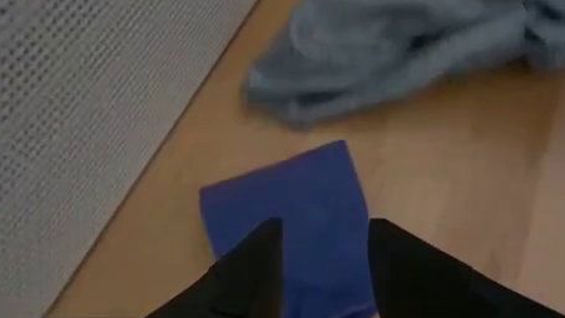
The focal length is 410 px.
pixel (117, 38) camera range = 19.0 cm
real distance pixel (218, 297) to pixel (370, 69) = 18.4 cm
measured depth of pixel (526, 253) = 19.4 cm
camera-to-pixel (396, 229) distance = 9.8 cm
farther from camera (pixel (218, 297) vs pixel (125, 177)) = pixel (125, 177)
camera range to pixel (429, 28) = 22.4 cm
